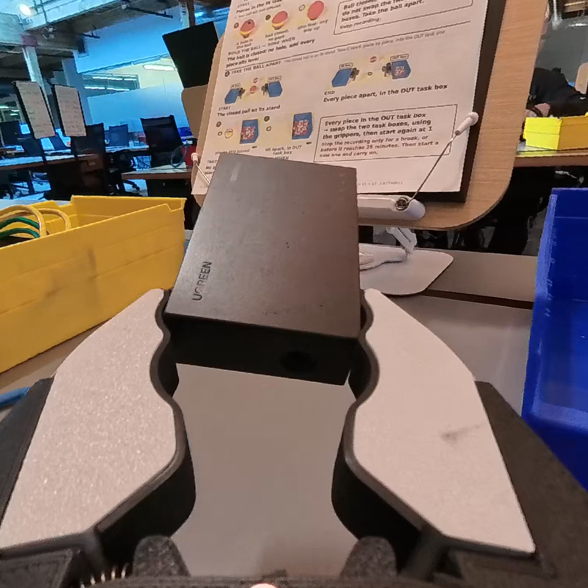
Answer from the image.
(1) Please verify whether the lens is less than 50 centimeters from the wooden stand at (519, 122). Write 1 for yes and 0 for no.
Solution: 1
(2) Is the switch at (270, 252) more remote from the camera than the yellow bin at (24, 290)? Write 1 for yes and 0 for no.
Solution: 0
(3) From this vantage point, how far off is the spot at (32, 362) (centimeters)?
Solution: 35.1 centimeters
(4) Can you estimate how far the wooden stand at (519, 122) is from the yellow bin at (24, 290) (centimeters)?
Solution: 43.1 centimeters
